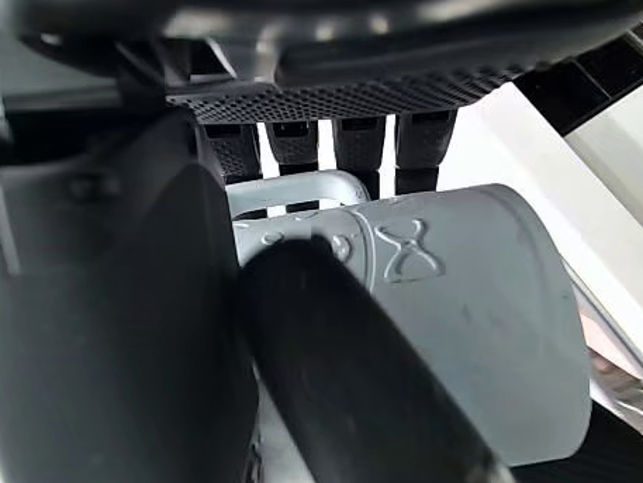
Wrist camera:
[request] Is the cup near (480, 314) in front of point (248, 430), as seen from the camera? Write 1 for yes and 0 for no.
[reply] 0
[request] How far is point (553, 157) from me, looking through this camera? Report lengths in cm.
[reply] Point (553, 157) lies at roughly 36.6 centimeters from the camera.
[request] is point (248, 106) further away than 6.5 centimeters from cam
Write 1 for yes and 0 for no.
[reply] 1
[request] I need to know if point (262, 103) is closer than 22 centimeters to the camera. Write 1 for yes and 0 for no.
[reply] 1
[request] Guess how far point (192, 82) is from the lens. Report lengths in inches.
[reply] Point (192, 82) is at a depth of 2.9 inches.
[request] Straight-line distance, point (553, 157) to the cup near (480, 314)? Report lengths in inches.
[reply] distance from point (553, 157) to the cup near (480, 314) is roughly 13.0 inches
